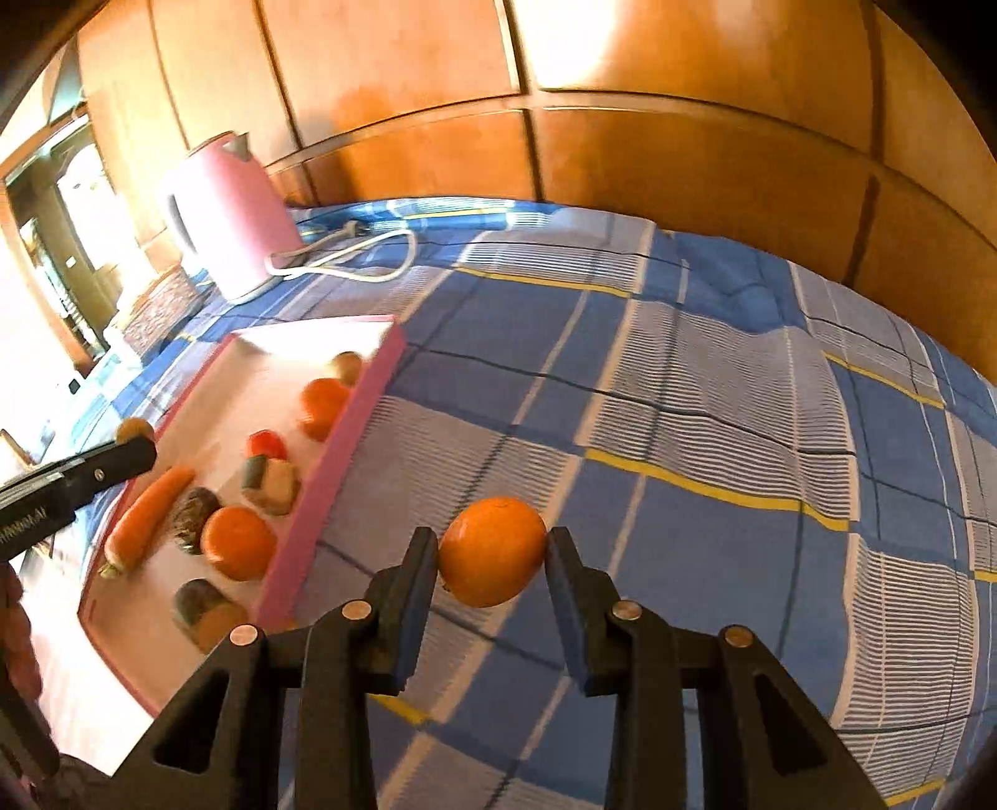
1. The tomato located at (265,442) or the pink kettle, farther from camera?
the pink kettle
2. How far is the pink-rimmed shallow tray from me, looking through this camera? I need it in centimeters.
28.0 centimetres
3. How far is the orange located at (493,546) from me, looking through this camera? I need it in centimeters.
11.4 centimetres
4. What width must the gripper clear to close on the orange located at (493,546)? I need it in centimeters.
3.1 centimetres
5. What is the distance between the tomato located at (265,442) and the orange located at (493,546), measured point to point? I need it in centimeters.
16.9 centimetres
